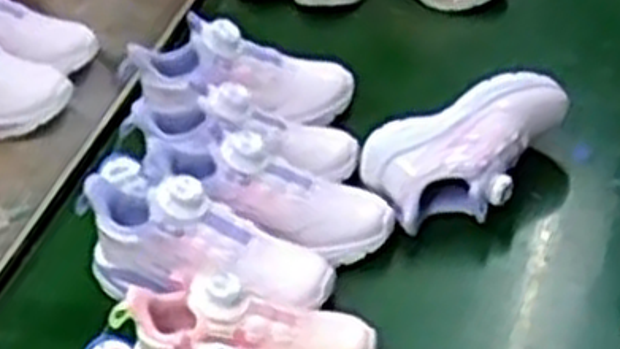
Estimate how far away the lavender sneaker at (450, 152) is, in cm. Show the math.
Edge pixels: (365, 186), (568, 96)
Real span parallel to the image plane ≈ 20.7 cm
Span in the image = √((568 − 365)² + (186 − 96)²) = 222 px
Focal length ≈ 1140 px
Distance from the camera = focal length × real span ÷ span in the image = 1140 × 20.7 ÷ 222 = 106.3 cm
